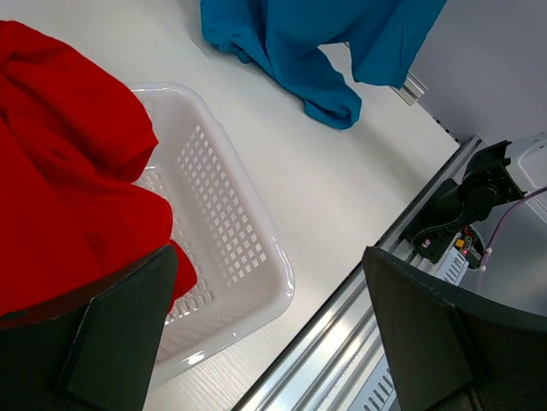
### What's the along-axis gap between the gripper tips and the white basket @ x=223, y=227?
Still 13.2cm.

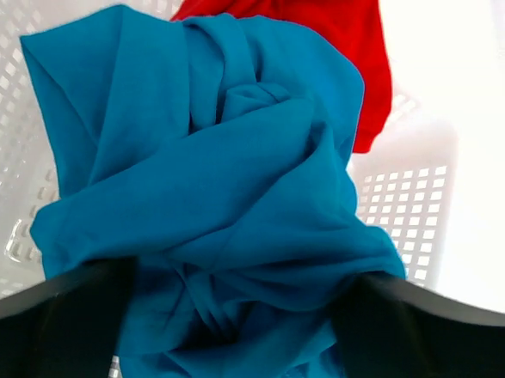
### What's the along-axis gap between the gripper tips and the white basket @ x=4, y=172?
Still 9.4cm.

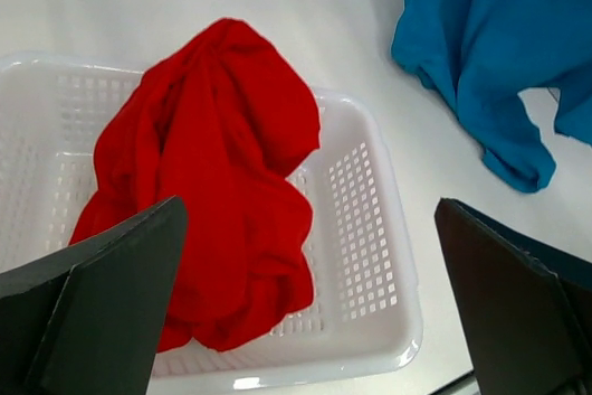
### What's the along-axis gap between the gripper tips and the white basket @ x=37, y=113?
Still 18.7cm.

